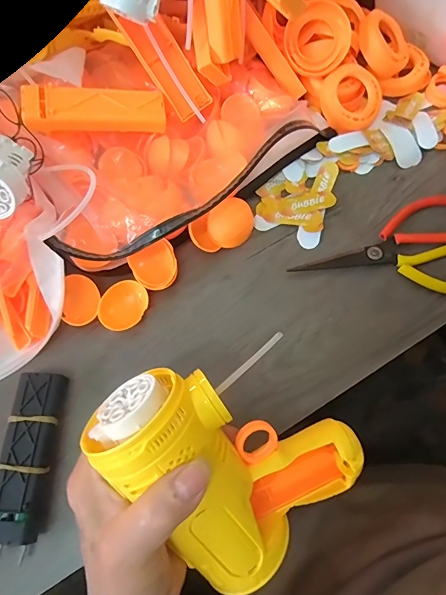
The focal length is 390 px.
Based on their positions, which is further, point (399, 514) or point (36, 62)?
point (36, 62)

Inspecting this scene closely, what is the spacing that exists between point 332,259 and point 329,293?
30 mm

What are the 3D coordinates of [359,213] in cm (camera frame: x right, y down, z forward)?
(12.1, -7.4, 34.7)

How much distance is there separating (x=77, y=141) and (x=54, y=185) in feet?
0.161

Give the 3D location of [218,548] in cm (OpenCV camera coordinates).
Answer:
(-0.3, 13.1, 20.4)

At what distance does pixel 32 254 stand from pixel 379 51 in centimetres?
34.9

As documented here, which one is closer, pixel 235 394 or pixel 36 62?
pixel 235 394

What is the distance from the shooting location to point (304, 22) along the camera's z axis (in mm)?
355

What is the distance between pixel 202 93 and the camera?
0.342 metres

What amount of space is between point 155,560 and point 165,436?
5.8cm

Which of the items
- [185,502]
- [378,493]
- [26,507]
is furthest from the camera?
[378,493]

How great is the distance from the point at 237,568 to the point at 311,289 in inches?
7.85

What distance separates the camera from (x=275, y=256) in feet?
1.098

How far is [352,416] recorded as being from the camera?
407mm

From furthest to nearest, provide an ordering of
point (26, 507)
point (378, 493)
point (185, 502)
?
point (378, 493) > point (26, 507) > point (185, 502)

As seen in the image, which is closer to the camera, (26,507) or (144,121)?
(26,507)

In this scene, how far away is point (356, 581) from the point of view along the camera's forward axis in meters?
0.249

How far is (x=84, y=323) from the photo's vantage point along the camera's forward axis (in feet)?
1.020

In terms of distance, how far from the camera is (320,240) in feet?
1.115

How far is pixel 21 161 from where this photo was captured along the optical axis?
0.946 feet

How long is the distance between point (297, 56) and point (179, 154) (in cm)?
14.6

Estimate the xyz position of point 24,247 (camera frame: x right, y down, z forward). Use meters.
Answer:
(-0.151, -0.038, 0.299)

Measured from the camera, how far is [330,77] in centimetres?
35.9
